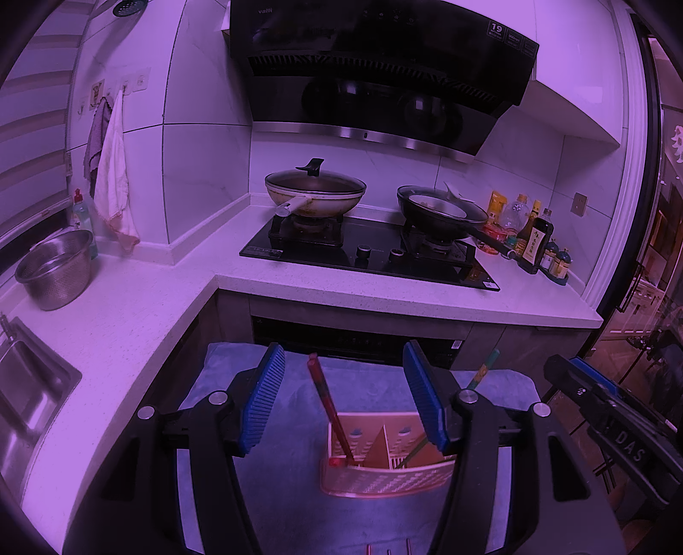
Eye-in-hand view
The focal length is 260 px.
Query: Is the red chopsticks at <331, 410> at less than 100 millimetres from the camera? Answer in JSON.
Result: {"result": false}
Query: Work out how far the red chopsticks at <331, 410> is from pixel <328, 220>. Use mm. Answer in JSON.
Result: {"result_mm": 750}
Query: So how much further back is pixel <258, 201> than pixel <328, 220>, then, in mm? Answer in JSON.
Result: {"result_mm": 179}
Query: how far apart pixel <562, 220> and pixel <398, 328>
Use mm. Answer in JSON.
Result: {"result_mm": 1021}
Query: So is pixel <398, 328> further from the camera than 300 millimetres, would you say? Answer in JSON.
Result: {"result": true}
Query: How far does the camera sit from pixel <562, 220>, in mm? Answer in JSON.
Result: {"result_mm": 903}
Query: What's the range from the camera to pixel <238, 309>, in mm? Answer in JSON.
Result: {"result_mm": 642}
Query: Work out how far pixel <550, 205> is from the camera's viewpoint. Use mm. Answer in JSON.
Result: {"result_mm": 989}
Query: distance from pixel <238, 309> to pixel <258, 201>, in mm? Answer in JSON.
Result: {"result_mm": 610}
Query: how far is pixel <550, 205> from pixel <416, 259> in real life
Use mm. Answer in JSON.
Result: {"result_mm": 914}
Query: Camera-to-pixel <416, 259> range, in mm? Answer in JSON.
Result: {"result_mm": 782}
